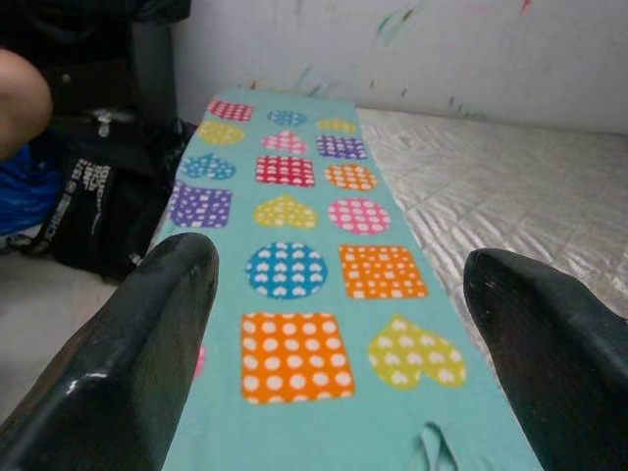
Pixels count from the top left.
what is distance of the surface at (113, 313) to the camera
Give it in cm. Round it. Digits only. 6
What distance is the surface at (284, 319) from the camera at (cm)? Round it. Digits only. 55
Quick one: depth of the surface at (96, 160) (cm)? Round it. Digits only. 101
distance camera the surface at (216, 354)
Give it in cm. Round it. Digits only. 48
